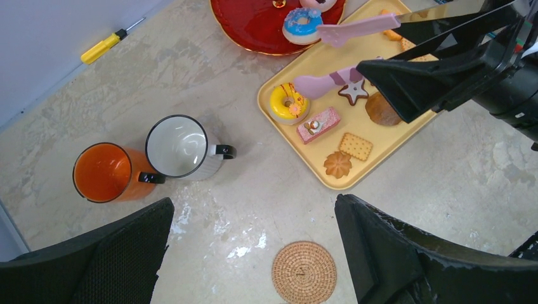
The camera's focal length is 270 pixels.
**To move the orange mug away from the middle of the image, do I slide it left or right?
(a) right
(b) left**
b

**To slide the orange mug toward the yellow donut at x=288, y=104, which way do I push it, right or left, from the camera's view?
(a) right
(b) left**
a

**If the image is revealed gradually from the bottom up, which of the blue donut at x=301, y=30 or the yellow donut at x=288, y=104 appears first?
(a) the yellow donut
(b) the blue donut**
a

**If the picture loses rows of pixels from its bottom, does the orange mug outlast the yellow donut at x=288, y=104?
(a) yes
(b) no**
b

